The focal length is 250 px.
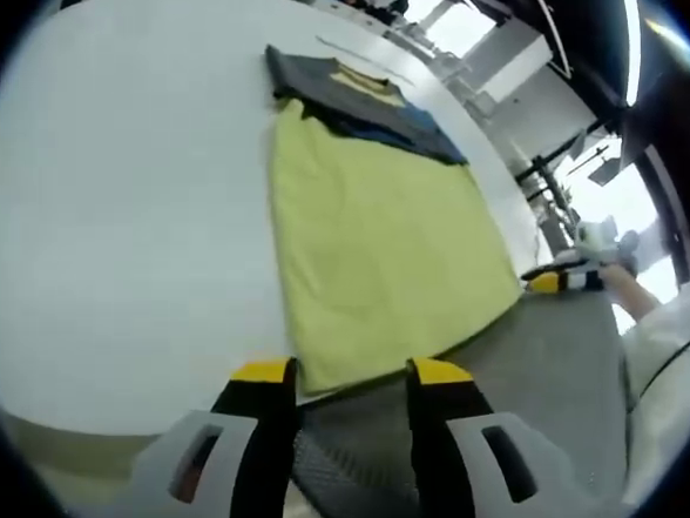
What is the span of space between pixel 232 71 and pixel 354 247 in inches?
9.50

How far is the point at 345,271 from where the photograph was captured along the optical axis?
16.6 cm

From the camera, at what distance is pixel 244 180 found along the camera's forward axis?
0.155 meters

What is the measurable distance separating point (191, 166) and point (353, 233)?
12.6cm

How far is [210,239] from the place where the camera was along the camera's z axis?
12.8 cm

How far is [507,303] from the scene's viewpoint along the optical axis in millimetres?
283

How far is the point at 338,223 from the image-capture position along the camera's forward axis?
0.579ft

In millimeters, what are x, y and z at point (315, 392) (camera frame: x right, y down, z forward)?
(-17, 74, 123)

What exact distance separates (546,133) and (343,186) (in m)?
5.051

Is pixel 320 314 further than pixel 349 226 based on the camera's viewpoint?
No

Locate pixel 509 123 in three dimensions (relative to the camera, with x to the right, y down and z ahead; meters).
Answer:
(3.160, -2.584, 3.483)

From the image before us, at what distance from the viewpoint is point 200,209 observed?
13.0cm

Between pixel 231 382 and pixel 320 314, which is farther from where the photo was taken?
pixel 320 314

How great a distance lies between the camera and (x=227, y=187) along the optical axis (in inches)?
5.73

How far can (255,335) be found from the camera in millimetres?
120

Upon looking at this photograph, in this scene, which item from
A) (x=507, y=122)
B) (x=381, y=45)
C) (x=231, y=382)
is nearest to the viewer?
(x=231, y=382)

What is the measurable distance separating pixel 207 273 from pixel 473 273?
10.27 inches

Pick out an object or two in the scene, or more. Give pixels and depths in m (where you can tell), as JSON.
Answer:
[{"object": "grey mesh fabric", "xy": [527, 390]}, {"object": "white counter", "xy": [116, 214]}, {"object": "yellow garment", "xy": [374, 249], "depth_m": 0.188}]
